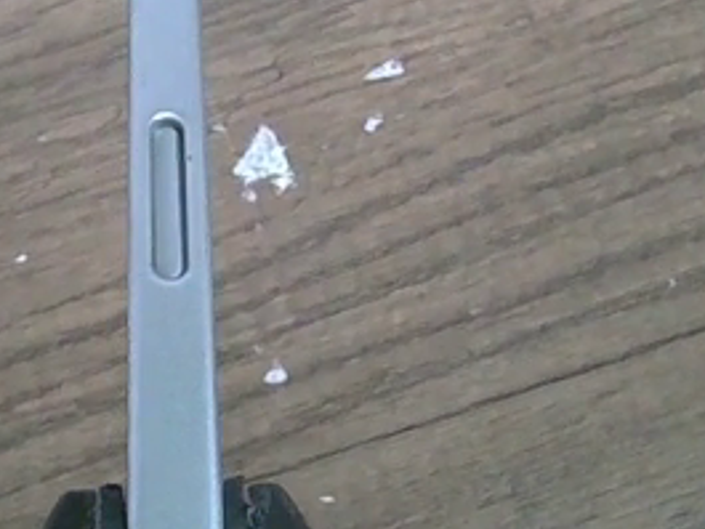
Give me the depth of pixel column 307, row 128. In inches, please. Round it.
Roughly 11 in from the viewpoint.
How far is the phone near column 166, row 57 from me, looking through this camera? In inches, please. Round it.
Looks like 4 in.
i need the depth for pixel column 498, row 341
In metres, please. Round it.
0.26 m or so.
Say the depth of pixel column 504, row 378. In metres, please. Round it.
0.25 m from the camera.
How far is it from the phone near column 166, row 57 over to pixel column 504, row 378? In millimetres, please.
Somewhere around 163 mm.
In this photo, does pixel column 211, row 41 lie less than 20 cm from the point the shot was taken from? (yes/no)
No.
